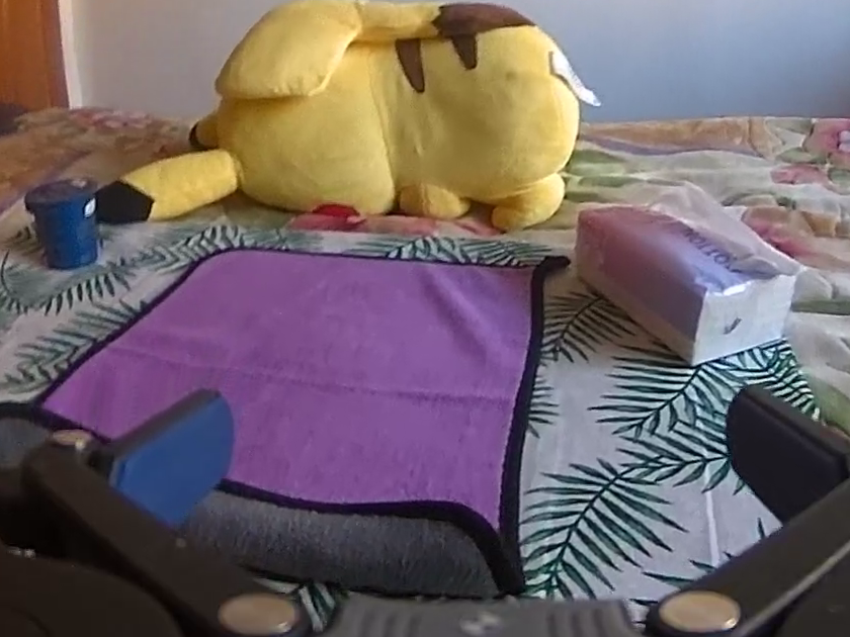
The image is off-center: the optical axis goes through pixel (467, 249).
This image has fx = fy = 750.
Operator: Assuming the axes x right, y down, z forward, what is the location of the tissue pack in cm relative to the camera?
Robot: (13.6, 4.0, 45.2)
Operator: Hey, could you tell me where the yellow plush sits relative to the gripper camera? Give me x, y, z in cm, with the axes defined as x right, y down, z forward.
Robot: (-5.5, -10.6, 73.3)
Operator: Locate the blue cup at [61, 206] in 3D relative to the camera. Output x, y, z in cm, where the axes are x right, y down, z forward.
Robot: (-35.2, -1.0, 55.8)
